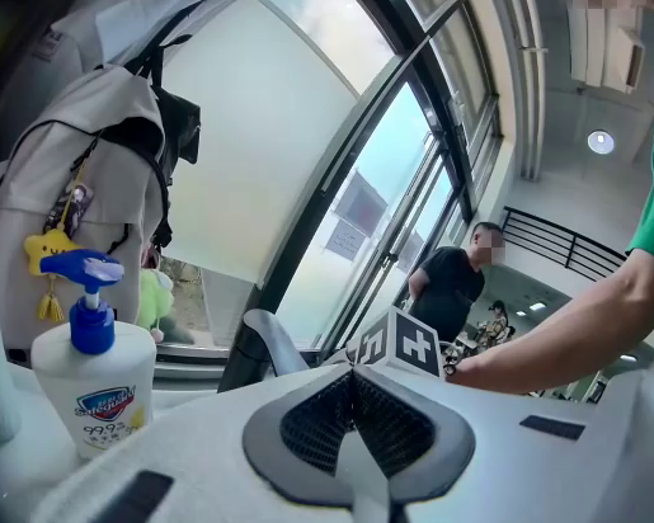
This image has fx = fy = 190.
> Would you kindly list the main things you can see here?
Pump bottle, backpack, plush charms, marker cube, gripper, windows, people.
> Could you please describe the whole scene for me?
The view is tilted and looks across a pale surface with a dark-padded gripper at the front and a cube bearing black-and-white markers just beyond it. On the left are a pump bottle and a light-coloured backpack with charms hanging from it, beside large windows. On the right, someone's bare arm reaches in, and a person in a dark shirt stands in the background.
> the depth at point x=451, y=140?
approximately 4.8 ft
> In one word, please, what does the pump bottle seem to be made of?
Plastic.
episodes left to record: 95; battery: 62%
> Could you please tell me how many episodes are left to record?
There are 95 episodes left to record.
